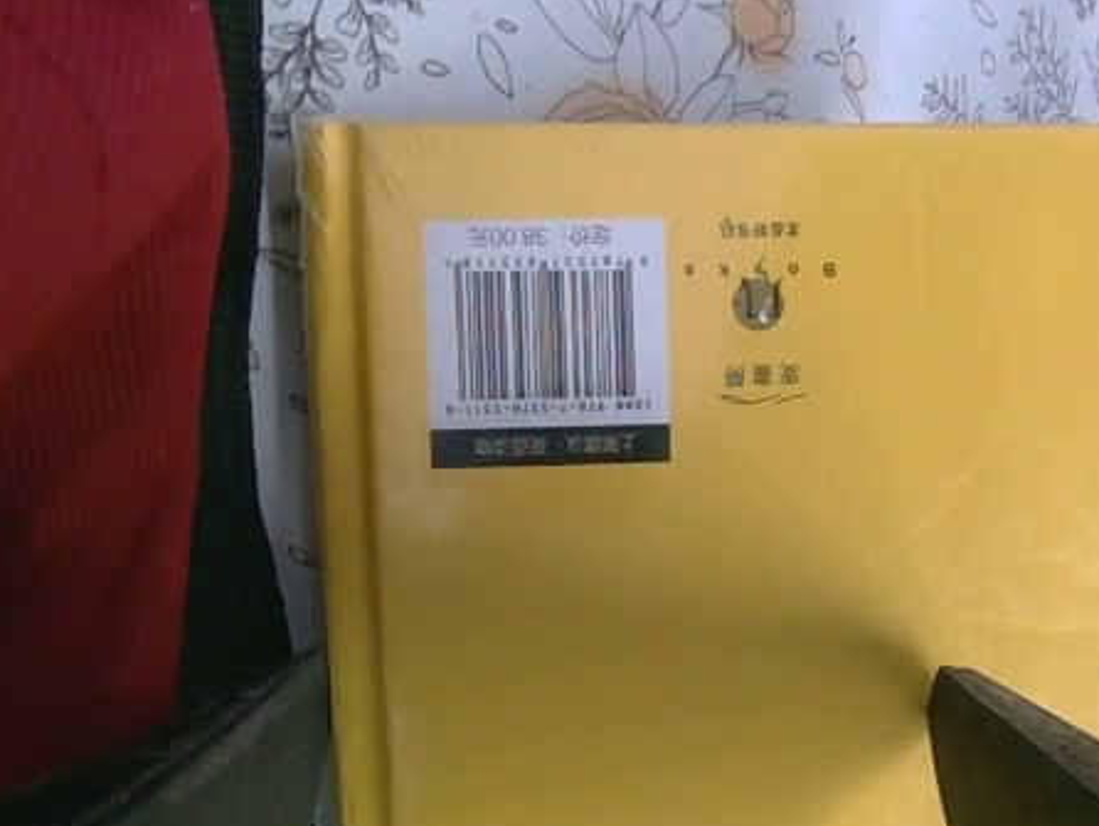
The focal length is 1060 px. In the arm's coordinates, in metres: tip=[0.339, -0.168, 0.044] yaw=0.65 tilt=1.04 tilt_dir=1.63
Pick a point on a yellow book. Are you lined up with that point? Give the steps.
Yellow book: pixel (821, 410)
Going straight down, the gripper lands at: (632, 692)
Error right in the image: about 0.015 m
Error up in the image: about 0.039 m
Image right, in the arm's axes = (cos(yaw), sin(yaw)) = (cos(0.65), sin(0.65)) = (0.796, 0.605)
Image up, in the arm's axes = (-sin(yaw), cos(yaw)) = (-0.605, 0.796)
Move = error right * image right + error up * image up = 0.015 * (0.796, 0.605) + 0.039 * (-0.605, 0.796) = (-0.012, 0.040) m
Goal = tip + move = (0.339, -0.168) + (-0.012, 0.040) = (0.327, -0.128) m
Distance to move = sqrt((-0.012)^2 + 0.040^2) = 0.042 m
Lined up (within 0.02 m)? 0.042 >= 0.02, so no
